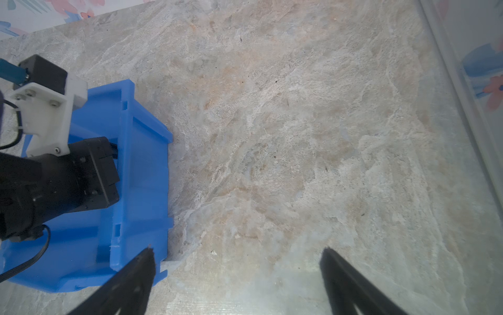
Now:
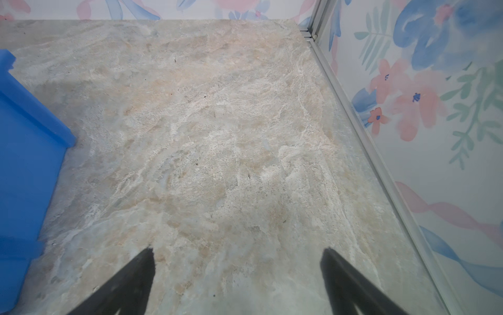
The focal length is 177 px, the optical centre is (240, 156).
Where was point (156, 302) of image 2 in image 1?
[256, 267]
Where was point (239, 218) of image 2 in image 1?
[317, 209]
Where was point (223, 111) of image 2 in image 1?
[296, 97]
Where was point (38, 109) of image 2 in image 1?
[151, 120]
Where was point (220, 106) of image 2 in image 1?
[293, 91]
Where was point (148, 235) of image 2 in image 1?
[242, 217]
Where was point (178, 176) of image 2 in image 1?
[259, 169]
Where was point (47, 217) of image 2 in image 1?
[169, 199]
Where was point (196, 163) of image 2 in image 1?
[274, 156]
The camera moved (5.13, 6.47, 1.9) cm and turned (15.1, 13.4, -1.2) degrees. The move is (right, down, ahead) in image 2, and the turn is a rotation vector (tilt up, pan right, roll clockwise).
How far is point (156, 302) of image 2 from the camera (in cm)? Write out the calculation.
In image 1: (256, 267)
Lens distortion: small, but non-square pixels can throw off triangulation
Depth by eye ≈ 18.2 cm
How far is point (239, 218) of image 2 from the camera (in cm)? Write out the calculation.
In image 1: (317, 209)
Lens distortion: small
With the camera's turn undone = (317, 209) rotated by (-15.1, -13.4, 1.2) degrees = (276, 261)
Shift in y = 261 - 218 = 43 px
Pixels from centre = 261 - 156 = 105 px
Depth = (focal length × move down - pixels from centre × move ahead) / shift = (177 × 6.47 - 105 × 1.9) / 43 = (1145.19 - 199.5) / 43 = 945.69 / 43 = 22.0 cm
